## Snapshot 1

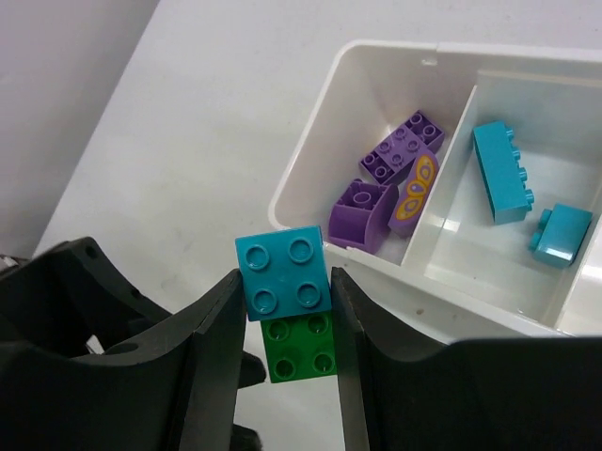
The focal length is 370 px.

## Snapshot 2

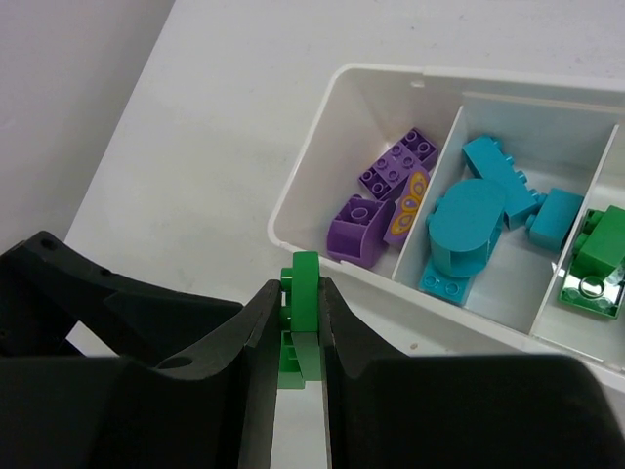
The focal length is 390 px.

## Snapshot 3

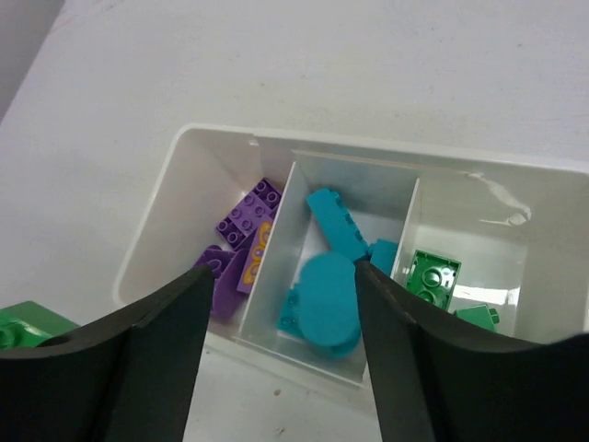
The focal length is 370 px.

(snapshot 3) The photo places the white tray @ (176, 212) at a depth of twenty-eight centimetres.
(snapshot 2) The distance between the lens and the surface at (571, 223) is twenty-three centimetres.
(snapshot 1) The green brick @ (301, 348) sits fifteen centimetres from the camera.
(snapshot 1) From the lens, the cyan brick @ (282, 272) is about fourteen centimetres away.
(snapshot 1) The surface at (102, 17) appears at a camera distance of fifty-seven centimetres.
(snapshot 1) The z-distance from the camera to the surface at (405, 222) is twenty-six centimetres.
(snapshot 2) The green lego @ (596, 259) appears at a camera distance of twenty-one centimetres.
